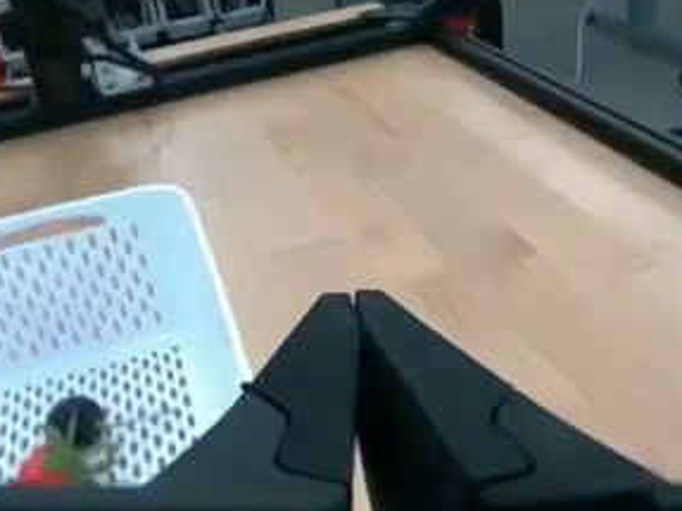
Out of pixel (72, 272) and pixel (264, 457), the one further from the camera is pixel (72, 272).
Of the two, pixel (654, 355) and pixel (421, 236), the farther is pixel (421, 236).
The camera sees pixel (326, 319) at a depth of 9.5 centimeters.
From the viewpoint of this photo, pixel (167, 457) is 35.5 centimeters away.
